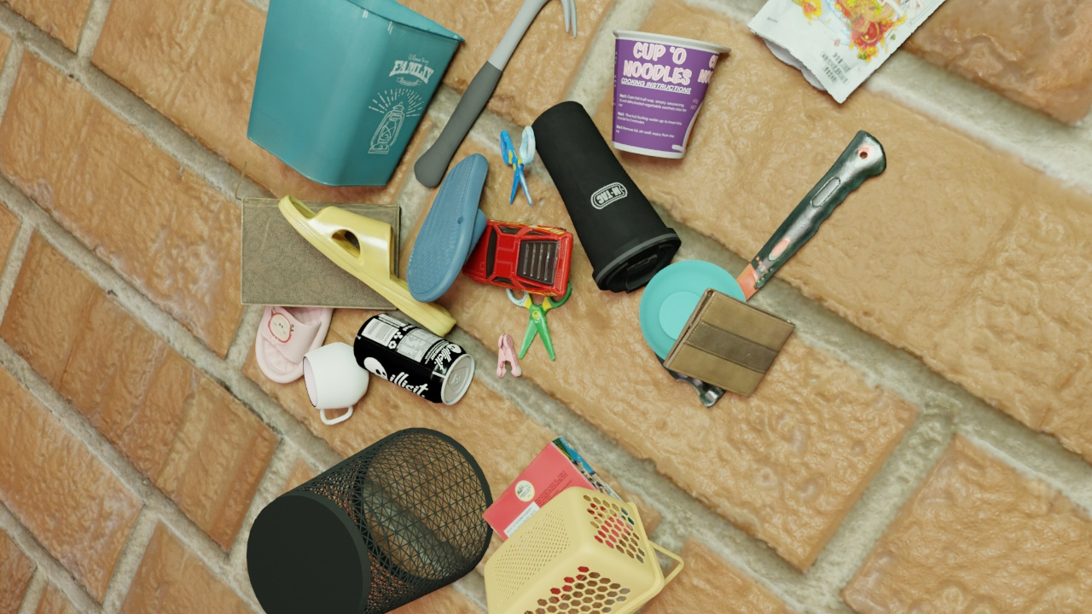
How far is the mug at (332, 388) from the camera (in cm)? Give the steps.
Edge pixels: (335, 342), (335, 424)
Physical span across the line of sight ≈ 11.3 cm
Span in the image = 424 − 342 = 82 px
Focal length ≈ 780 px
Depth = focal length × physical span ÷ span in the image = 780 × 11.3 ÷ 82 = 107.5 cm
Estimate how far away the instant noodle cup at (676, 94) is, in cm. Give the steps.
Edge pixels: (670, 36), (670, 159)
Physical span across the line of sight ≈ 13.6 cm
Span in the image = 159 − 36 = 123 px
Depth = focal length × physical span ÷ span in the image = 780 × 13.6 ÷ 123 = 86.2 cm
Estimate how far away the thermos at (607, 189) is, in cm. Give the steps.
Edge pixels: (534, 121), (649, 280)
Physical span across the line of sight ≈ 22.7 cm
Span in the image = √((649 − 534)² + (280 − 121)²) = 196 px
Depth = focal length × physical span ÷ span in the image = 780 × 22.7 ÷ 196 = 90.3 cm
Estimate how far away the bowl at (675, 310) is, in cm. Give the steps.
Edge pixels: (644, 338), (732, 275)
Physical span across the line of sight ≈ 11.8 cm
Span in the image = √((732 − 644)² + (338 − 275)²) = 108 px
Depth = focal length × physical span ÷ span in the image = 780 × 11.8 ÷ 108 = 85.2 cm
